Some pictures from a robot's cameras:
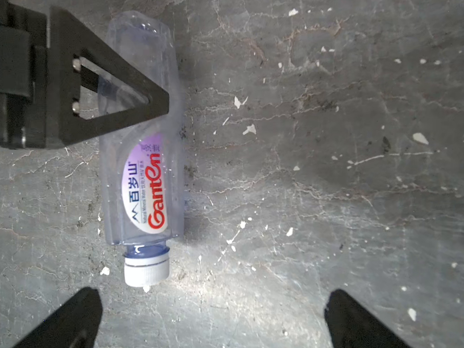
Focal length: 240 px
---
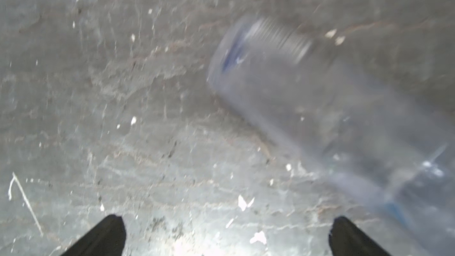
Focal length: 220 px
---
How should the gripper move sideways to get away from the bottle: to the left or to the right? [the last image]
left
